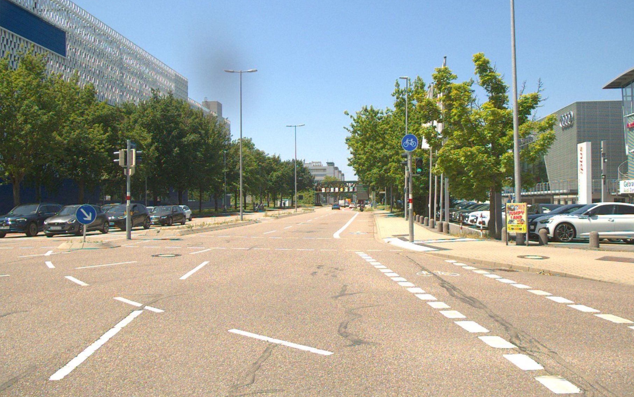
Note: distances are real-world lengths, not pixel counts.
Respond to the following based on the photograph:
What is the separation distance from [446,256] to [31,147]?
39.5 m

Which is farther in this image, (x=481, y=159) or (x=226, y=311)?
(x=481, y=159)

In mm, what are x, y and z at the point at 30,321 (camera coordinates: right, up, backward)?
(-3580, -1461, -7110)

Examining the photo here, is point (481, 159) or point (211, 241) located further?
point (211, 241)

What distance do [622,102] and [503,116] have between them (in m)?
36.6

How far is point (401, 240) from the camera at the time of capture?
2083 cm

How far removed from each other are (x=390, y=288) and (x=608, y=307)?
3.32 meters

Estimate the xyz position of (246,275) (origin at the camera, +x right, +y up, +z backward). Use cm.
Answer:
(-144, -148, -1149)

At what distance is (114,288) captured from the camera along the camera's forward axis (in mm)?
9766

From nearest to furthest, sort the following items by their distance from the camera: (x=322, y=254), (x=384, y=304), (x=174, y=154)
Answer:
1. (x=384, y=304)
2. (x=322, y=254)
3. (x=174, y=154)

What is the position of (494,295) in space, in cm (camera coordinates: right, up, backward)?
(285, -148, -903)

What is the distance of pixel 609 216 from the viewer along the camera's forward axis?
19.4 m

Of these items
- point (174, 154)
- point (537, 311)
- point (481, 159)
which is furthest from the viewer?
point (174, 154)

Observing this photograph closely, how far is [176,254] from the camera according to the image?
1583 centimetres

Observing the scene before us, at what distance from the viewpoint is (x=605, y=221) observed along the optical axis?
19313 mm

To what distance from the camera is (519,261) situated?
13214 mm

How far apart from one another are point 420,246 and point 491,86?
23.5 ft

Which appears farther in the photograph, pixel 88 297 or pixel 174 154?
pixel 174 154

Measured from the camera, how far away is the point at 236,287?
32.4 feet

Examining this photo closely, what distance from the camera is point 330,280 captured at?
1075cm

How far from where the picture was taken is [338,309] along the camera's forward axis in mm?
7848

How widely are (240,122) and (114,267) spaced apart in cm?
2768

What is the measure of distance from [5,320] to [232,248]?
416 inches
